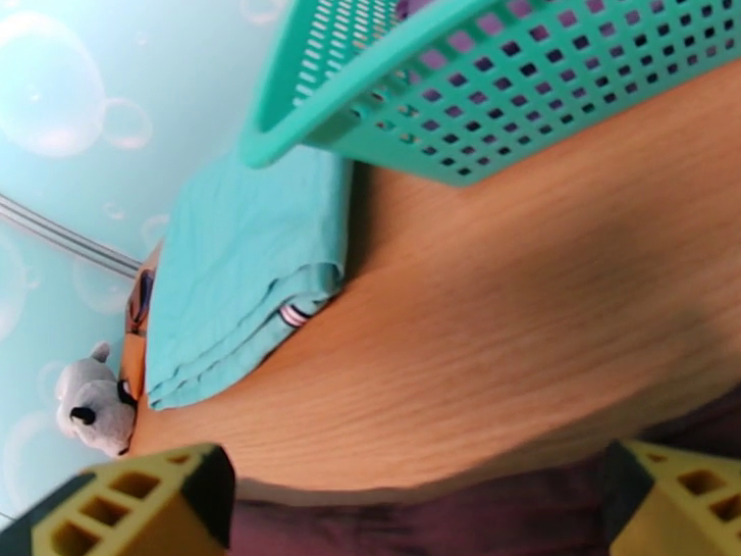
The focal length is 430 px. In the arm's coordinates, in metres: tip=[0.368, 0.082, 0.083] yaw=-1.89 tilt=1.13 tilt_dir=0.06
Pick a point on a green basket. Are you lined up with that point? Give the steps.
Green basket: pixel (445, 97)
Where the gripper would land, going straight down: (546, 472)
Error right in the picture ≈ 0.012 m (as if seen from straight overhead; perspective puts the point's pixel left of the landing spot)
Error up in the picture ≈ 0.116 m
Picture right, in the arm's axes = (cos(yaw), sin(yaw)) = (cos(-1.89), sin(-1.89)) = (-0.314, -0.949)
Picture up, in the arm's axes = (-sin(yaw), cos(yaw)) = (0.949, -0.314)
Move = error right × picture right + error up × picture up = 0.012 × (-0.314, -0.949) + 0.116 × (0.949, -0.314) = (0.106, -0.048) m
Target = tip + move = (0.368, 0.082) + (0.106, -0.048) = (0.474, 0.034) m
Length of the move = √(0.106² + (-0.048)²) = 0.116 m
Lined up (within 0.02 m)? 0.116 ≥ 0.02, so no
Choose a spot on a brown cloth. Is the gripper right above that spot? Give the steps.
Brown cloth: pixel (539, 514)
Where the gripper would land, going straight down: (546, 472)
Error right in the picture ≈ -0.003 m
Error up in the picture ≈ -0.016 m
Picture right, in the arm's axes = (cos(yaw), sin(yaw)) = (cos(-1.89), sin(-1.89)) = (-0.314, -0.949)
Picture up, in the arm's axes = (-sin(yaw), cos(yaw)) = (0.949, -0.314)
Move = error right × picture right + error up × picture up = -0.003 × (-0.314, -0.949) + (-0.016) × (0.949, -0.314) = (-0.014, 0.008) m
Target = tip + move = (0.368, 0.082) + (-0.014, 0.008) = (0.354, 0.090) m
Length of the move = √((-0.014)² + 0.008²) = 0.016 m
Lined up (within 0.02 m)? 0.016 < 0.02, so yes
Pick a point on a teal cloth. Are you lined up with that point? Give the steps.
Teal cloth: pixel (256, 239)
Where the gripper would land, going straight down: (546, 472)
Error right in the picture ≈ -0.170 m
Error up in the picture ≈ 0.152 m
Picture right, in the arm's axes = (cos(yaw), sin(yaw)) = (cos(-1.89), sin(-1.89)) = (-0.314, -0.949)
Picture up, in the arm's axes = (-sin(yaw), cos(yaw)) = (0.949, -0.314)
Move = error right × picture right + error up × picture up = -0.170 × (-0.314, -0.949) + 0.152 × (0.949, -0.314) = (0.198, 0.114) m
Target = tip + move = (0.368, 0.082) + (0.198, 0.114) = (0.566, 0.196) m
Length of the move = √(0.198² + 0.114²) = 0.228 m
Lined up (within 0.02 m)? 0.228 ≥ 0.02, so no
